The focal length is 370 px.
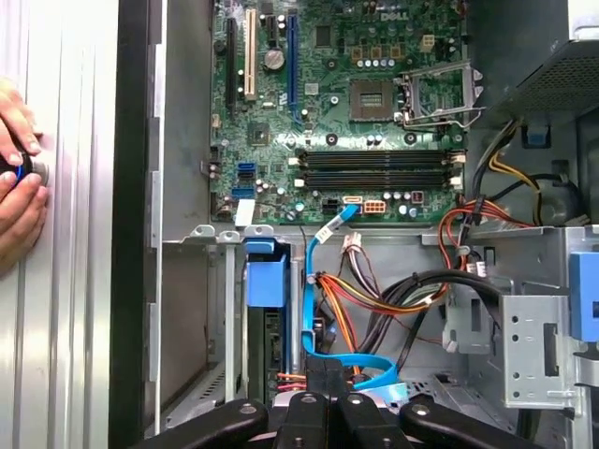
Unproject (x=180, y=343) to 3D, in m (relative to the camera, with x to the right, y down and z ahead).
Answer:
(-0.094, 0.090, 0.290)

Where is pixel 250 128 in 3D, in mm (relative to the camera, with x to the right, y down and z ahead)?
(-48, -99, 363)

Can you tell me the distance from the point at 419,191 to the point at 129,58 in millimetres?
257

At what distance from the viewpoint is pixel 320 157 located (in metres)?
0.351

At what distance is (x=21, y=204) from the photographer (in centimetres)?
37.0

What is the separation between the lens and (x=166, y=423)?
0.224 m

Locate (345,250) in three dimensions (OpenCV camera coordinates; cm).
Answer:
(4.3, 1.9, 34.8)

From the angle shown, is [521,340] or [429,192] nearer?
[521,340]

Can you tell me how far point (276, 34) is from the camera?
363mm

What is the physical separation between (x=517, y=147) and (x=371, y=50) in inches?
6.63

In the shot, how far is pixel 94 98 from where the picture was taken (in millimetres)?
400

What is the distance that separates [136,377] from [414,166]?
0.921 ft

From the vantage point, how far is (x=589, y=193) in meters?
0.331

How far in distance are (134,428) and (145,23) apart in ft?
0.752

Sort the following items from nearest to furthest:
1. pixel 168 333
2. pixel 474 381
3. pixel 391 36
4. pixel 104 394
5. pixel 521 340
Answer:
1. pixel 521 340
2. pixel 168 333
3. pixel 474 381
4. pixel 391 36
5. pixel 104 394

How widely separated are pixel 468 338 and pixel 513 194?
5.83 inches

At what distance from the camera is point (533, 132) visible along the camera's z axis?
35.0 cm

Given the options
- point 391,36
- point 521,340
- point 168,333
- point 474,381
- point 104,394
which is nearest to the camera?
point 521,340

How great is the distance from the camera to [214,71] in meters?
0.369

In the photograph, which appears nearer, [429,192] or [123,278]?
[123,278]

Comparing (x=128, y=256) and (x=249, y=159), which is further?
(x=249, y=159)

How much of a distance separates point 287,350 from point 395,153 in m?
0.213

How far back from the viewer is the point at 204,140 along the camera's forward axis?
35.6 centimetres
